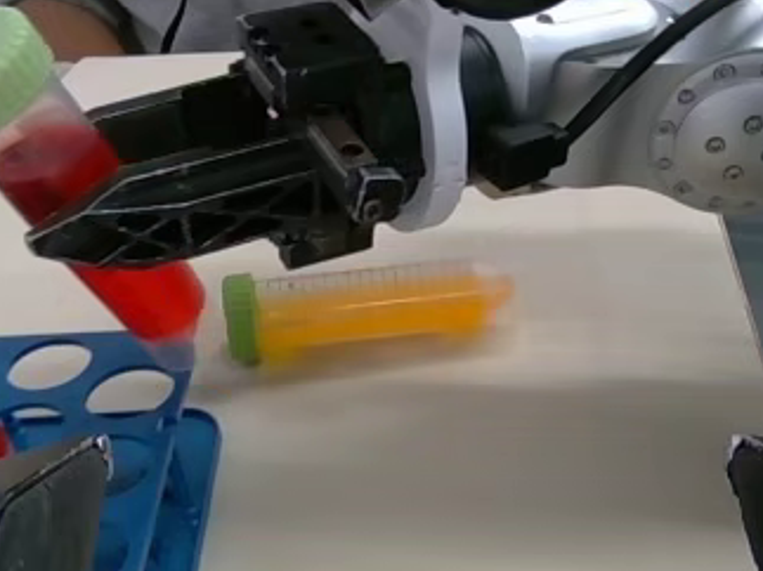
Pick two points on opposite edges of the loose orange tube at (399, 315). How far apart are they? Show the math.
Actual size ≈ 10.5 cm
Edge pixels: (228, 324), (497, 311)
Size in the image = √((497 − 228)² + (324 − 311)²) = 269 px
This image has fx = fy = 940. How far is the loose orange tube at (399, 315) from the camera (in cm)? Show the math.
Distance = focal length × actual size ÷ size in the image = 940 × 10.5 ÷ 269 = 36.7 cm
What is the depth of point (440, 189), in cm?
26.5
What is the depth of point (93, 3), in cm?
90.9
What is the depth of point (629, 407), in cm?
32.5
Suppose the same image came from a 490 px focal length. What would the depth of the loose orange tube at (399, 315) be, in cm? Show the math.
Distance = focal length × actual size ÷ size in the image = 490 × 10.5 ÷ 269 = 19.1 cm
